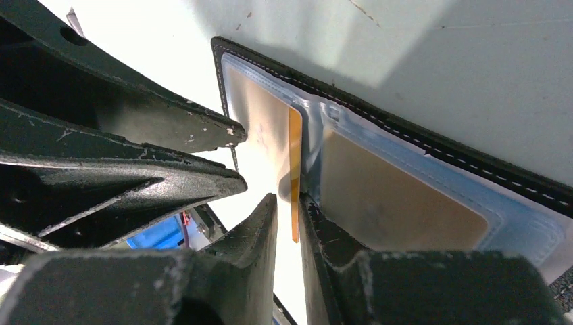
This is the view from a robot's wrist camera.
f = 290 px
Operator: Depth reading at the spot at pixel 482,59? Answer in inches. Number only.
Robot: 2.5
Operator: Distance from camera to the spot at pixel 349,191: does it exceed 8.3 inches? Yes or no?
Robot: No
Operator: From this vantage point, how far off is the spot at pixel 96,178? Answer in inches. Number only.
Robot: 4.3
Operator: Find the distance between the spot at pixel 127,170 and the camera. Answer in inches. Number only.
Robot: 4.2
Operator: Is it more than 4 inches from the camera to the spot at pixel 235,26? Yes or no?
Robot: Yes
